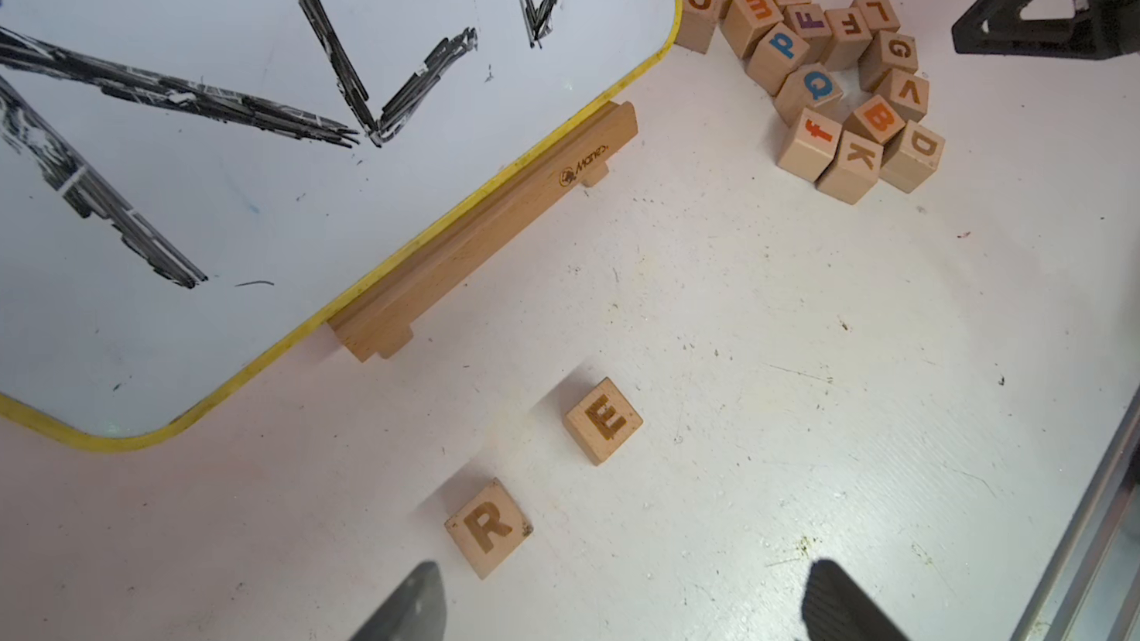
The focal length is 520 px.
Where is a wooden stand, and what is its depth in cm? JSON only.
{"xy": [372, 323], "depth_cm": 23.7}
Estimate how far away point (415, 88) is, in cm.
22.6
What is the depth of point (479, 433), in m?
0.284
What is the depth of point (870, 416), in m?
0.323
